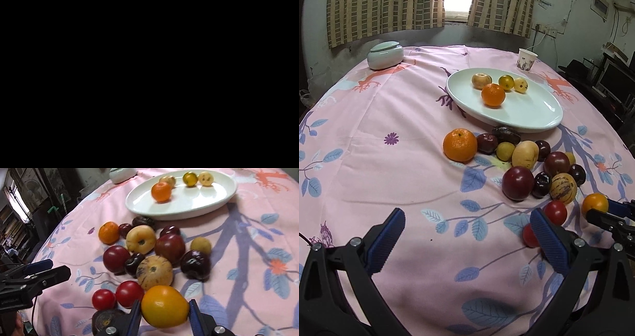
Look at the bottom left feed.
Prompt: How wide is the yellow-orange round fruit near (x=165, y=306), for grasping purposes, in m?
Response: 0.039

